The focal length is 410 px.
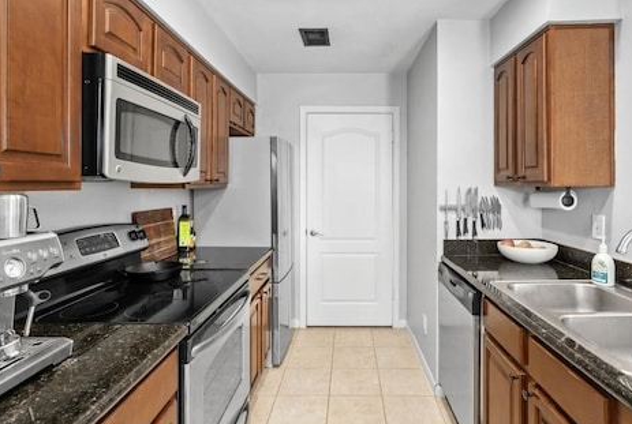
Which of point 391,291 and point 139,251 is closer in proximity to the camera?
point 139,251

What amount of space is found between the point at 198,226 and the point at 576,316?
2.26 metres

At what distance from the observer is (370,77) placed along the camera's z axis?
3.41 metres

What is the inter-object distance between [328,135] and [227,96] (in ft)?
3.64

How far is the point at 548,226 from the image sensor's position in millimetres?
2209

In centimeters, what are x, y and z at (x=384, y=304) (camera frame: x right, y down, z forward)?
(61, 80, 359)

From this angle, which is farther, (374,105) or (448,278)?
(374,105)

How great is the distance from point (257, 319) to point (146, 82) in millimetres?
1526

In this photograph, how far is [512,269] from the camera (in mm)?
1941

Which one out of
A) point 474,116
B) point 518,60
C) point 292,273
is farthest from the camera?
point 292,273

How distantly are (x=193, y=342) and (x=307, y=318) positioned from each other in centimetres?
235

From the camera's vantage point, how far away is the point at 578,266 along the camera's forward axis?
191 cm

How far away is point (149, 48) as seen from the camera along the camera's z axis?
1.48 m

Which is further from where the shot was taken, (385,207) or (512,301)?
(385,207)

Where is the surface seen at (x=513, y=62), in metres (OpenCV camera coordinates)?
(1.01, -0.77, 1.95)

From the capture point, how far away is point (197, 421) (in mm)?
1377

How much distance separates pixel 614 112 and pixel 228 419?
74.9 inches

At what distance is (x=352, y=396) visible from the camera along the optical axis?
2.33 metres

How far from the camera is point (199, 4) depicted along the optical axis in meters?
1.00

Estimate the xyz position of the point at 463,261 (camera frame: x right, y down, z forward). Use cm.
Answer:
(82, 27, 221)

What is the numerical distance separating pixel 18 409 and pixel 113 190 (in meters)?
1.35

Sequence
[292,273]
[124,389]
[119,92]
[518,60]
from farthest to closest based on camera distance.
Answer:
[292,273]
[518,60]
[119,92]
[124,389]

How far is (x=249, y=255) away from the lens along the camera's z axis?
2.47m
